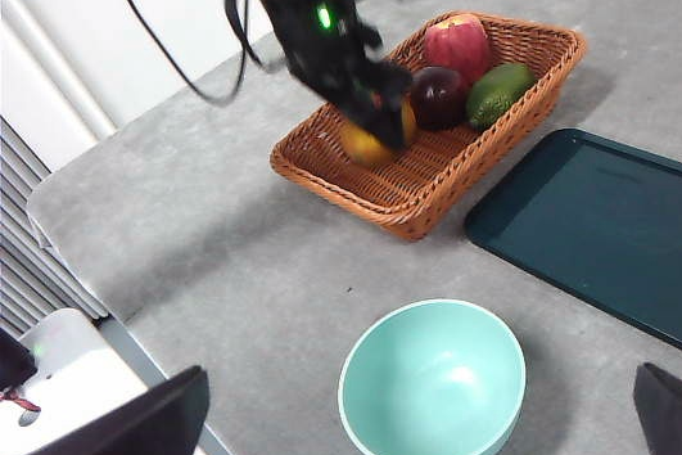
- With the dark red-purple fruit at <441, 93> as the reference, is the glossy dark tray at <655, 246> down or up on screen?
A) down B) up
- A
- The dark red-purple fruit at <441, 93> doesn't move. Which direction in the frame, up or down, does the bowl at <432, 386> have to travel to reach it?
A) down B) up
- B
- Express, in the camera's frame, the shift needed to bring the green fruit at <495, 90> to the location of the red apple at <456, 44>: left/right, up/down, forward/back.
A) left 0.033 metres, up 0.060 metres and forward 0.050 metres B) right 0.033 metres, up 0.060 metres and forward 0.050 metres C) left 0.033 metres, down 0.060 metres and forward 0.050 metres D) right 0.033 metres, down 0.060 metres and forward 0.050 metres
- A
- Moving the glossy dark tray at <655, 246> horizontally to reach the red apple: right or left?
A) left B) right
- A
